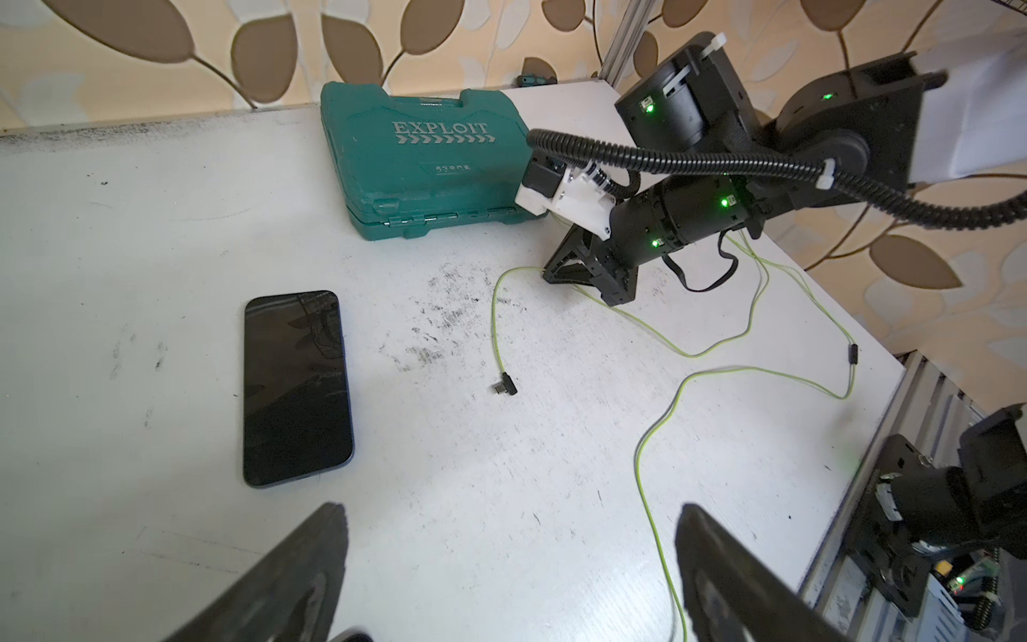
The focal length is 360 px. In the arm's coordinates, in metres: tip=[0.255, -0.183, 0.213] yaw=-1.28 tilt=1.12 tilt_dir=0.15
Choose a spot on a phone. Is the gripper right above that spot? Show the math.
Phone: pixel (297, 424)
Going straight down, the gripper lands at: (432, 573)
Offset right in the image ≈ -0.111 m
Offset up in the image ≈ 0.085 m
Image right, in the arm's axes = (cos(yaw), sin(yaw)) = (cos(-1.28), sin(-1.28)) = (0.287, -0.958)
Image up, in the arm's axes = (-sin(yaw), cos(yaw)) = (0.958, 0.287)
Move = offset right · image right + offset up · image up = -0.111 · (0.287, -0.958) + 0.085 · (0.958, 0.287) = (0.050, 0.131) m
Goal = tip + move = (0.255, -0.183) + (0.050, 0.131) = (0.305, -0.052) m
Length of the move = √(0.050² + 0.131²) = 0.140 m
Lined up (within 0.02 m)? 0.140 ≥ 0.02, so no
